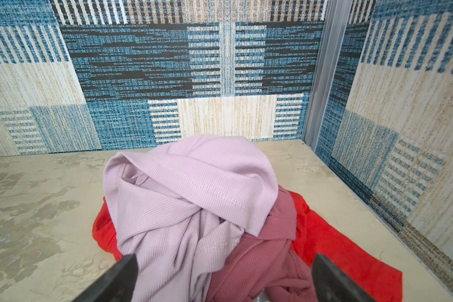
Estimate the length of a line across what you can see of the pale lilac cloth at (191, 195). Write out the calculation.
True size ~ 13.4 cm
Edges: (183, 139), (207, 291)
Size in pixels = sqrt((207 - 183)**2 + (291 - 139)**2) = 154 px
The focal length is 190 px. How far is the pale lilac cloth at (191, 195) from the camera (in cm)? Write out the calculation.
Depth = focal length * true size / size in pixels = 190 * 13.4 / 154 = 16.5 cm
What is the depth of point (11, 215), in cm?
29.4
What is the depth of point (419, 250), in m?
0.277
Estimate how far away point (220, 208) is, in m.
0.153
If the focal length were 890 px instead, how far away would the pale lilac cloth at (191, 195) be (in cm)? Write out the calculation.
Depth = focal length * true size / size in pixels = 890 * 13.4 / 154 = 77.4 cm
